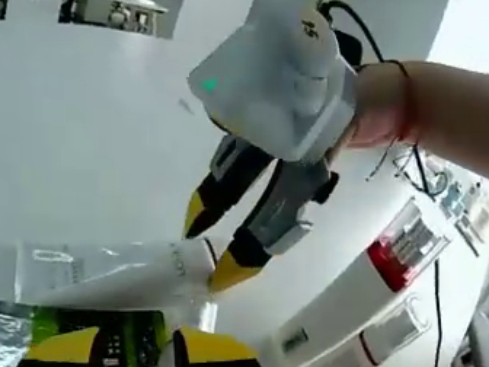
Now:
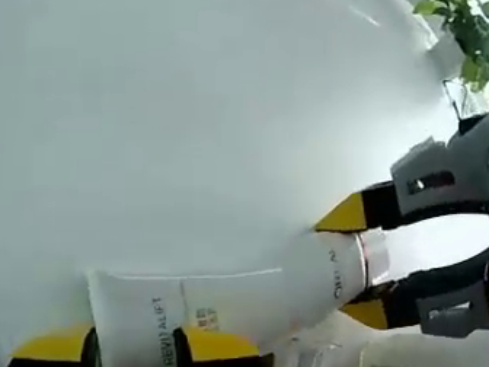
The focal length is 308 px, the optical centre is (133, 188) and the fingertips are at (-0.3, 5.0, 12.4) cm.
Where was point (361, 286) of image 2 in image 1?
[210, 267]
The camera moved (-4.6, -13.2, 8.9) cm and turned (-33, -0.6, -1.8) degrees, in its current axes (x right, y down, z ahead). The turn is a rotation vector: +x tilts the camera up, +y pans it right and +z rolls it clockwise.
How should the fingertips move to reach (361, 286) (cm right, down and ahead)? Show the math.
Match in image 1: (210, 267)
Lens distortion: too large to triangulate
Depth ≈ 13.4 cm
Right of the camera ≈ 13.1 cm
Down from the camera ≈ 5.6 cm
From the fingertips = (right, down, depth) - fingertips = (13.1, 5.6, 13.4) - (-0.3, 5.0, 12.4) = (13.4, 0.6, 1.0) cm
Is that point where the fingertips would close? no
